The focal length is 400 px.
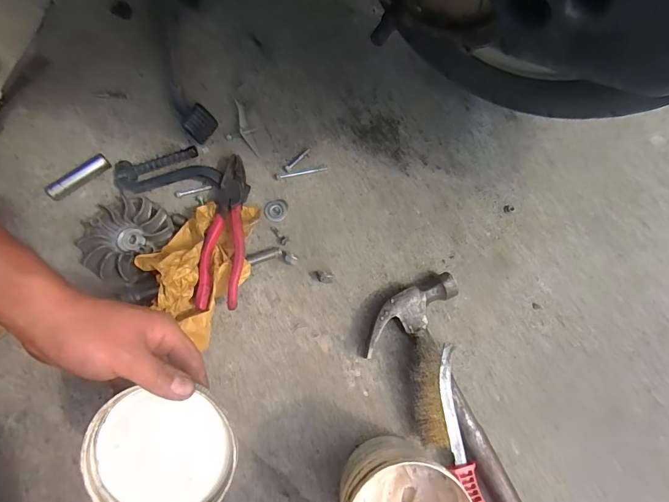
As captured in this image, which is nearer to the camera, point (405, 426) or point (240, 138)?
point (405, 426)

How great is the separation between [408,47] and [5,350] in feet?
2.07

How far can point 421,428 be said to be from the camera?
1.474 ft

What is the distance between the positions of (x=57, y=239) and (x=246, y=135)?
0.894 feet

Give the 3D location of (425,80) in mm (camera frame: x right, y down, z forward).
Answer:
(133, -248, 575)

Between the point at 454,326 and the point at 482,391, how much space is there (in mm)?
86

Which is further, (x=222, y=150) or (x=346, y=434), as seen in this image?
(x=222, y=150)

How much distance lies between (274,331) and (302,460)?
15.2 cm

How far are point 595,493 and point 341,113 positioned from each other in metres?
0.57

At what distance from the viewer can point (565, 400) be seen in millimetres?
491

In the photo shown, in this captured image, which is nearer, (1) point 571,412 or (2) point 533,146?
(1) point 571,412

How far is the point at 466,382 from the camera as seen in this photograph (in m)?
0.49

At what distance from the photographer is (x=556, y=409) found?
0.49m

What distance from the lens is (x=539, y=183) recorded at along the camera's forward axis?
55.8 cm

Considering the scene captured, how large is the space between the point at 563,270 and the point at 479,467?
27.5 cm

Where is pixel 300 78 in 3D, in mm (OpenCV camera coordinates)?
(-49, -246, 568)

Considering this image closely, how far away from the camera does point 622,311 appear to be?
0.52m

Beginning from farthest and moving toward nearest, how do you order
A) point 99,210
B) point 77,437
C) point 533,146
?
1. point 533,146
2. point 99,210
3. point 77,437

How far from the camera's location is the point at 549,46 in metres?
0.24

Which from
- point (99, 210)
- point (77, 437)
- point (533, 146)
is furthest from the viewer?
point (533, 146)

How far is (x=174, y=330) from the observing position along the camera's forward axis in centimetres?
33.9

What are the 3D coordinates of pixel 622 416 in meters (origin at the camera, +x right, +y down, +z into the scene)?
(0.355, 0.204, 0.486)

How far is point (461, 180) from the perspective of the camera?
1.818 feet
